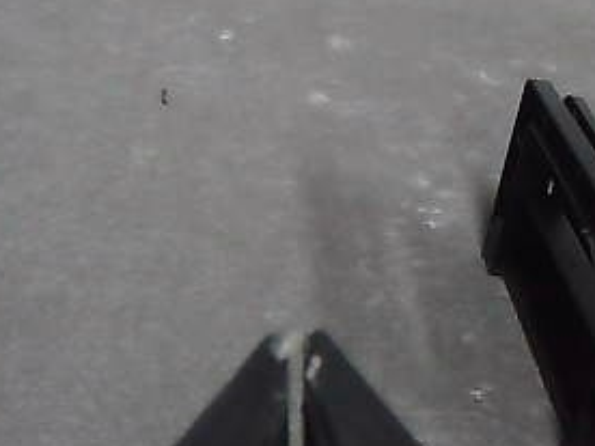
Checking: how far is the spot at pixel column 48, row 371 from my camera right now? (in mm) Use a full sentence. The spot at pixel column 48, row 371 has a depth from the camera of 312 millimetres.
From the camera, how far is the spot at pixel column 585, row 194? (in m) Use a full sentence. The camera sees the spot at pixel column 585, row 194 at a depth of 0.293 metres.
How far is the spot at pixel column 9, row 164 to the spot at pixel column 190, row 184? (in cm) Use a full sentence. Measured point to point, the spot at pixel column 9, row 164 and the spot at pixel column 190, row 184 are 7.6 centimetres apart.
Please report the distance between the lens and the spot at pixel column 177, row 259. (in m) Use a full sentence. The estimated depth of the spot at pixel column 177, row 259 from the camera is 0.366 metres.
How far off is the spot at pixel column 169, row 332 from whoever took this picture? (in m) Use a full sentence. In this image, the depth of the spot at pixel column 169, row 332 is roughly 0.333 metres.
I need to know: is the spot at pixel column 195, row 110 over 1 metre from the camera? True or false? False
